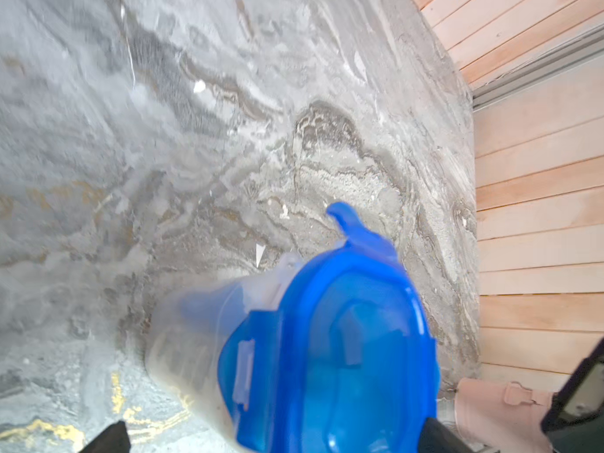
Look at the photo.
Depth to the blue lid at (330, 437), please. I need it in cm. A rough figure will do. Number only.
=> 9
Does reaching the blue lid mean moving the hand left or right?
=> right
